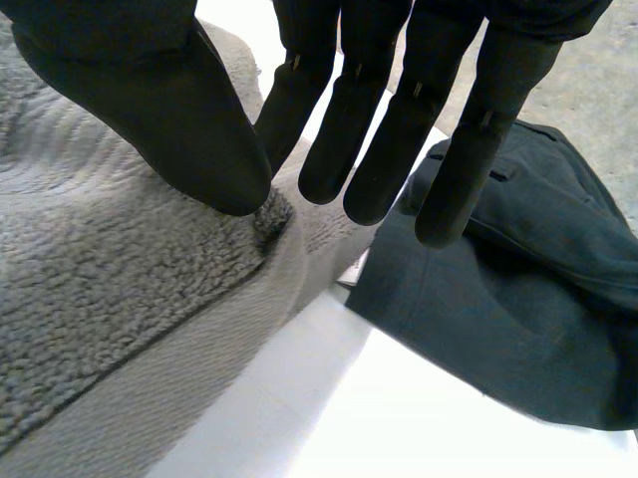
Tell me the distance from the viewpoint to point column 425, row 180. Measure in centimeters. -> 24.7
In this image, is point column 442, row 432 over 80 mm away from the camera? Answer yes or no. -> Yes.
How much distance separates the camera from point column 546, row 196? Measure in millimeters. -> 221
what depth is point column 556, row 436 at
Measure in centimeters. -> 21.1
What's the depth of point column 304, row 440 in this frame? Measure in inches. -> 5.7
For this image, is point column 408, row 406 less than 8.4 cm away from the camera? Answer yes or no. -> No.
